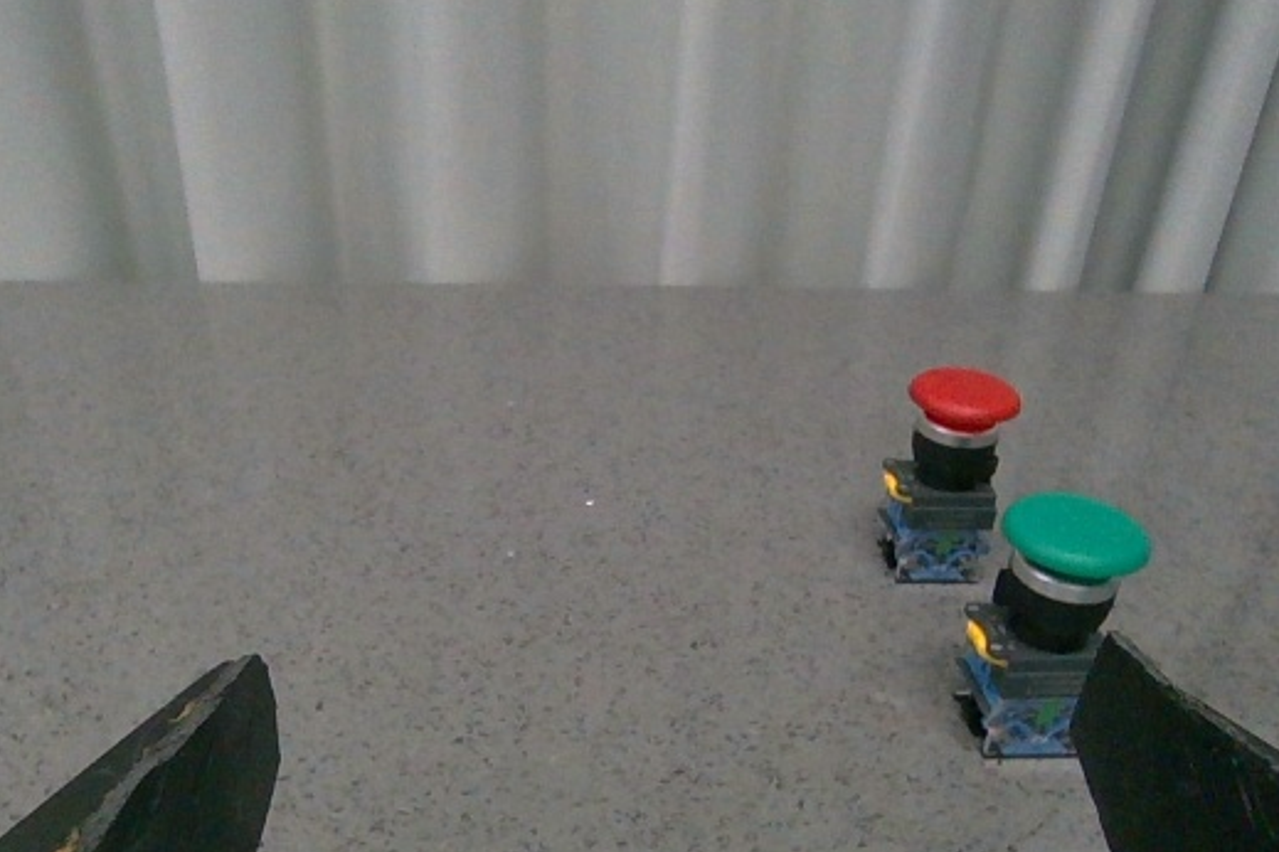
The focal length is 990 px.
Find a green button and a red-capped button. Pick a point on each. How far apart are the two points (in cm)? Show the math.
Green button: at (1078, 538), depth ≈ 26.9 cm
Red-capped button: at (962, 397), depth ≈ 34.4 cm
Difference in the image plane ≈ 4.4 cm
Depth difference = 34.4 - 26.9 = 7.5 cm
Total distance = sqrt(difference in the image plane^2 + depth difference^2) = sqrt(4.4^2 + 7.5^2) = 8.7 cm
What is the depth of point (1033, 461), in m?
0.463
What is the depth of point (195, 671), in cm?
32.9
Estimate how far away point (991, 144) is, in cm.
65.5
